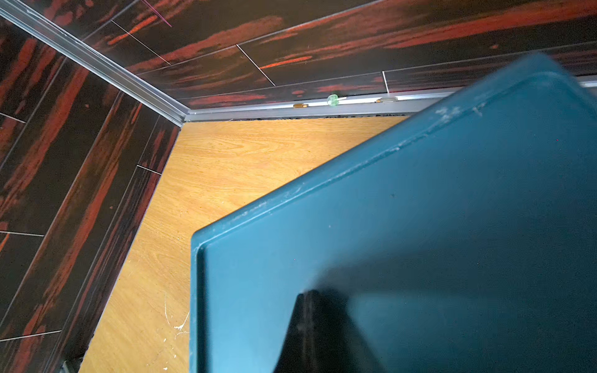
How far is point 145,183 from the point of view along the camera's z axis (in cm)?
68.5

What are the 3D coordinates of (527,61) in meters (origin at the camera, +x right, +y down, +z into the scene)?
(0.085, -0.043, 0.078)

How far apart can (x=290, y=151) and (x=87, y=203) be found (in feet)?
1.940

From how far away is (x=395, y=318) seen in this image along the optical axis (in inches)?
3.00

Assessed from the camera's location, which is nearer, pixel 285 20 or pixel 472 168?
pixel 472 168

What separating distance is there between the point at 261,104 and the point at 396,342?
0.522m

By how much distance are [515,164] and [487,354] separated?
58 mm

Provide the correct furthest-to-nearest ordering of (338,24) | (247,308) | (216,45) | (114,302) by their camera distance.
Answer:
(114,302) > (216,45) > (338,24) > (247,308)

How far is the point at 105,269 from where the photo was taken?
62.5 centimetres

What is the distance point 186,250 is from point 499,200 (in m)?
0.549

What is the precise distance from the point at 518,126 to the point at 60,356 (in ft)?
3.294

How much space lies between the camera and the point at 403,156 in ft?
0.298

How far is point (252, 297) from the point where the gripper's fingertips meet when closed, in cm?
2.8

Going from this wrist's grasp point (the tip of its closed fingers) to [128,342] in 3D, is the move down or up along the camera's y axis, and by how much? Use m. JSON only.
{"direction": "down", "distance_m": 0.290}

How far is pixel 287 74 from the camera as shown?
0.393 metres

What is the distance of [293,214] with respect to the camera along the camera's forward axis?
11.0cm

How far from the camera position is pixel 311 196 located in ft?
0.354

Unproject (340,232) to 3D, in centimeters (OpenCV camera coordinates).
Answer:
(1.9, 2.0, 9.5)

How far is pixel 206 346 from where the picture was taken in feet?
0.368

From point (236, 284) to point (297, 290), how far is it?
38 mm

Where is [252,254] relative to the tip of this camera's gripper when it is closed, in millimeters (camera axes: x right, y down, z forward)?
(-27, -15, 21)

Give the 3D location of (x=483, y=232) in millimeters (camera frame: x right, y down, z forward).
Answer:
(63, 15, 71)

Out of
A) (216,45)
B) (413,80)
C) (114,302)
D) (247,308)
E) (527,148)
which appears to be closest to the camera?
(527,148)

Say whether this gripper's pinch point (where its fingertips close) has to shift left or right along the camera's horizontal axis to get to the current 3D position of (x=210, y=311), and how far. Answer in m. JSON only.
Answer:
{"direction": "left", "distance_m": 0.051}

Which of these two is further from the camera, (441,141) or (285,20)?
(285,20)

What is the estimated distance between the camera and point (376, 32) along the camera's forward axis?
10.62 inches

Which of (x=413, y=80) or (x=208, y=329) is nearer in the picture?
(x=208, y=329)
